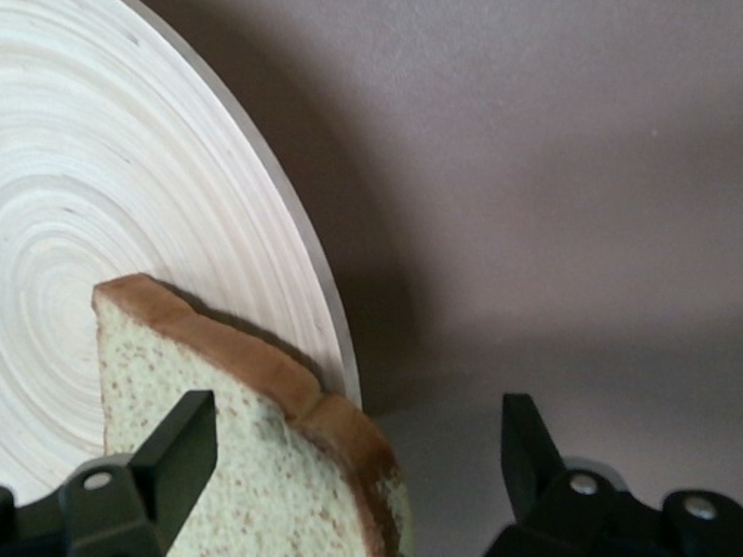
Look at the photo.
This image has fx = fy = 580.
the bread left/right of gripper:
left
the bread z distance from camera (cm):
16
